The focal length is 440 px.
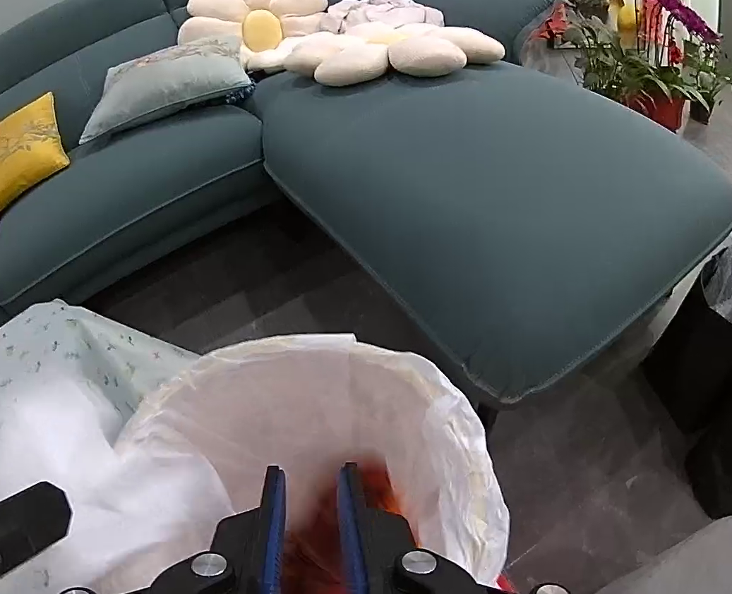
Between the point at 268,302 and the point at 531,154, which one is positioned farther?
the point at 268,302

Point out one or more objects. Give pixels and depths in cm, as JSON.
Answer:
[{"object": "teal sofa", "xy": [448, 180], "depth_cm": 56.7}, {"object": "white liner", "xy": [455, 420], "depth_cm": 25.5}]

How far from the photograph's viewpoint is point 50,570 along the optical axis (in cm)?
20.8

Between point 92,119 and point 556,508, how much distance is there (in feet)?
4.265

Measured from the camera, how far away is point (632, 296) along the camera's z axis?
1.588 ft

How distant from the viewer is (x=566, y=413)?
753 millimetres

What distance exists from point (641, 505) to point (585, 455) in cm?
14.8

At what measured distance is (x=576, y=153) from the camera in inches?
23.85

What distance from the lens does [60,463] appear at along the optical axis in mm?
274

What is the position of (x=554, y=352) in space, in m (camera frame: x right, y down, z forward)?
(0.207, 0.053, 0.445)

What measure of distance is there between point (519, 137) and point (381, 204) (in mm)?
259

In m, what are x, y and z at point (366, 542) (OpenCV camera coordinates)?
(0.001, 0.050, 0.080)

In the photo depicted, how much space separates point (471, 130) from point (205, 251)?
2.797 ft

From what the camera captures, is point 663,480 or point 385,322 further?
point 385,322

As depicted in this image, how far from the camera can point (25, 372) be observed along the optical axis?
0.357m

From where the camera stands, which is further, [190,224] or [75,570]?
[190,224]

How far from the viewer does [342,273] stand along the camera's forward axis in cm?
108.0

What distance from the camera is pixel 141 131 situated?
0.898 meters
